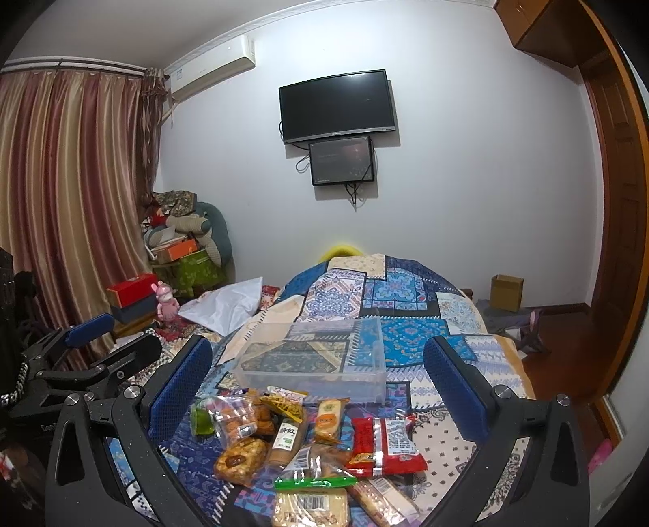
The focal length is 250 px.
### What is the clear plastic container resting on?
the patterned bed cover

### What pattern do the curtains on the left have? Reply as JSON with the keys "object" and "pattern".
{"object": "curtains", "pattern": "vertical stripes"}

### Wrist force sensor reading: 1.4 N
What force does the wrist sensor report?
1.4 N

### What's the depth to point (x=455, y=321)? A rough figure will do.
~56 cm

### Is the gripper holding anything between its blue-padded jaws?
No, the jaws are open and are not gripping anything.

